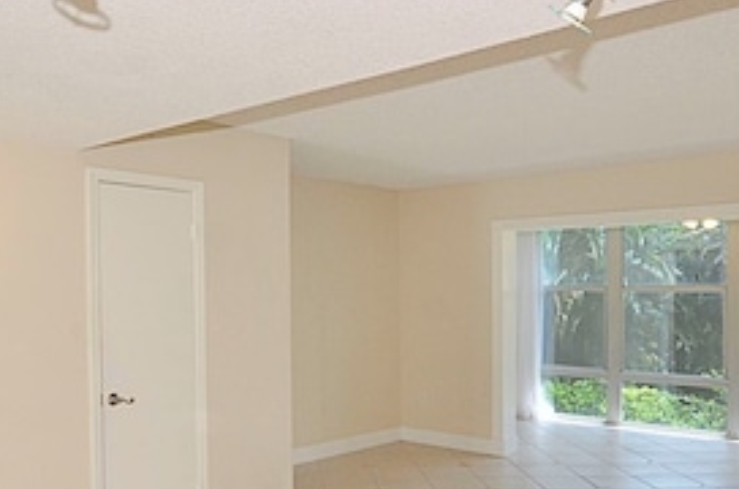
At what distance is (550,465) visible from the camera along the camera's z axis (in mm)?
6536

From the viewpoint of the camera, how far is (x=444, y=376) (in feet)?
23.7

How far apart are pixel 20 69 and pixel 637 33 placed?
2269 mm

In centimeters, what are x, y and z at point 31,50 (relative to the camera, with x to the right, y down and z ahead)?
(-107, -60, 230)

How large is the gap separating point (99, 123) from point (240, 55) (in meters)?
1.13

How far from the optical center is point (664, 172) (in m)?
6.22

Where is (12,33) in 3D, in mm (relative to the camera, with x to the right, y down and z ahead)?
(-1059, -612, 2163)

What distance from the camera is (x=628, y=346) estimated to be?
8.79 m

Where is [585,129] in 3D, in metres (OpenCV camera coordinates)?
(1.30, -0.68, 4.90)

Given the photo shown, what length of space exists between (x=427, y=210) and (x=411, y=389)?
1.78m

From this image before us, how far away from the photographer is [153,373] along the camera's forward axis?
4051 millimetres

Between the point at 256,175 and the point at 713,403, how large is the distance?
5974 millimetres

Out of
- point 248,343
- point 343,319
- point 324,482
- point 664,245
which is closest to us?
point 248,343

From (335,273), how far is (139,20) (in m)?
4.86

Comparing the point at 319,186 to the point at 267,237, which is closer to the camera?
the point at 267,237

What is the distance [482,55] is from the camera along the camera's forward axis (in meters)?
3.25

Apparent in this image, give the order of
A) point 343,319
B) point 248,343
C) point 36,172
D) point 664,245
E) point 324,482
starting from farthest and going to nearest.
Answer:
1. point 664,245
2. point 343,319
3. point 324,482
4. point 248,343
5. point 36,172

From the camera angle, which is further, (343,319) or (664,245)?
(664,245)

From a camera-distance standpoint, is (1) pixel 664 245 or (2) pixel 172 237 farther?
(1) pixel 664 245

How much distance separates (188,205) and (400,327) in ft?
11.9

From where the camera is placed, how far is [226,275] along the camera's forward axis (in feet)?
14.8

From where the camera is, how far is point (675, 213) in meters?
6.12

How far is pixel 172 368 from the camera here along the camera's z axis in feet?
13.6
